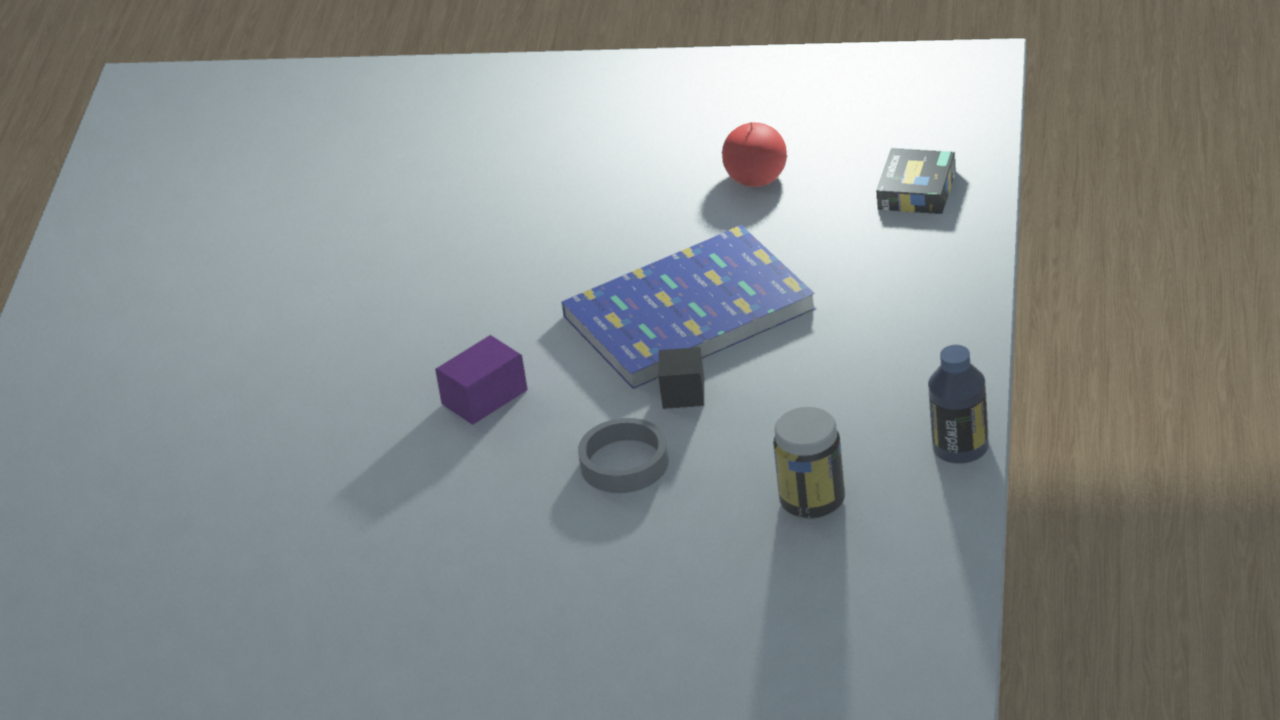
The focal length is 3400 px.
Any idea how wide the bottle is? (Unit: m) Number only. Answer: 0.06
I'd like to know the width of the roll of tape. (Unit: m) Number only. Answer: 0.09
What does the block located at (481, 379) measure across? (Unit: m) Number only. Answer: 0.07
